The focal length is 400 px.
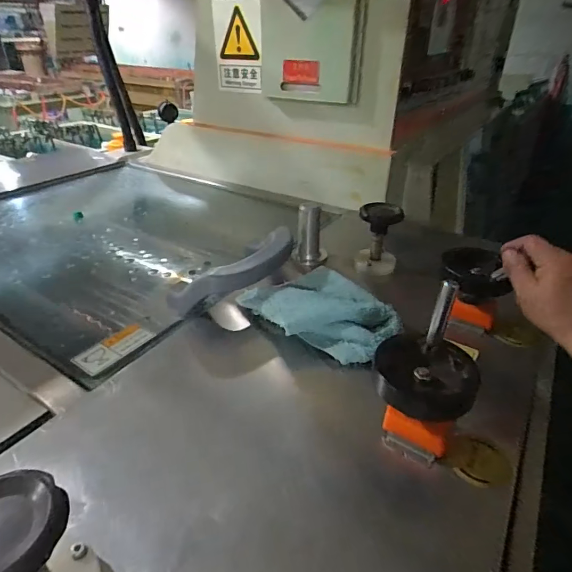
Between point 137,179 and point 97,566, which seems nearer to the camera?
point 97,566

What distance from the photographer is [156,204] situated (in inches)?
40.55

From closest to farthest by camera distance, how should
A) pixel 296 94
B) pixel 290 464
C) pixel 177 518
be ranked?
1. pixel 177 518
2. pixel 290 464
3. pixel 296 94

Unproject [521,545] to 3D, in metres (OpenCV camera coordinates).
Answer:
(0.213, 0.234, 0.363)

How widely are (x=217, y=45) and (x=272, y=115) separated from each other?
230 mm

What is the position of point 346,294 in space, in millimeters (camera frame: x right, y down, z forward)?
(94, 14, 627)

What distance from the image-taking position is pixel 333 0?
2.676 ft

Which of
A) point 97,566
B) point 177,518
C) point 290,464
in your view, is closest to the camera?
point 97,566

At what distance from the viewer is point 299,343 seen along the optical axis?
1.857 ft

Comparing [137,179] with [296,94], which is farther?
[137,179]

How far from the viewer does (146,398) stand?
0.467 m

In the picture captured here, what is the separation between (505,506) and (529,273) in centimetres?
23.8

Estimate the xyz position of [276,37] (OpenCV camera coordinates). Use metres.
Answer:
(-0.022, -0.557, 0.903)

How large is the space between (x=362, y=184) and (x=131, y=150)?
0.956 meters

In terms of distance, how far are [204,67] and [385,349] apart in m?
0.991

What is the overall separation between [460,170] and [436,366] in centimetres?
102.1

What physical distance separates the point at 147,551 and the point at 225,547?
6.4cm

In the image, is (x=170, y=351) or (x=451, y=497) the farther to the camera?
(x=170, y=351)

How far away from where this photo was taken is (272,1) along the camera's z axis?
2.855 ft

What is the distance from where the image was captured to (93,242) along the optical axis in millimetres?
822

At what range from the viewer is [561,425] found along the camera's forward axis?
44.6 cm

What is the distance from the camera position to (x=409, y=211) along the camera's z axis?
1037 mm

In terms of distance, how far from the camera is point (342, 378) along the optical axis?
0.513m
